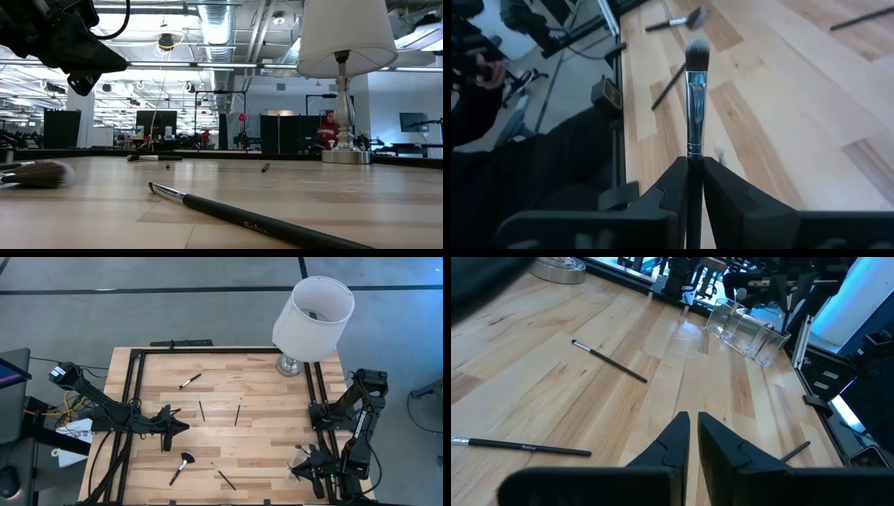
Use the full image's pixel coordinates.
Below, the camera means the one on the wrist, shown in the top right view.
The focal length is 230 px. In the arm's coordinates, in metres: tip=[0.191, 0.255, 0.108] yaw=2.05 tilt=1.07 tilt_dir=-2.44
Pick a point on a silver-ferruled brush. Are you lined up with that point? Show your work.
Silver-ferruled brush: pixel (696, 90)
Spot straight below the gripper: (695, 164)
Gap right in the picture ≈ 0.011 m
Gap up in the picture ≈ 0.018 m
Picture right, in the arm's axes = (cos(yaw), sin(yaw)) = (cos(2.05), sin(2.05)) = (-0.461, 0.887)
Picture up, in the arm's axes = (-sin(yaw), cos(yaw)) = (-0.887, -0.461)
Move = gap right * picture right + gap up * picture up = 0.011 * (-0.461, 0.887) + 0.018 * (-0.887, -0.461) = (-0.021, 0.001) m
New position = tip + move = (0.191, 0.255) + (-0.021, 0.001) = (0.170, 0.256) m
Length of the move = sqrt((-0.021)^2 + 0.001^2) = 0.021 m
Lined up (within 0.02 m)? 0.021 >= 0.02, so no
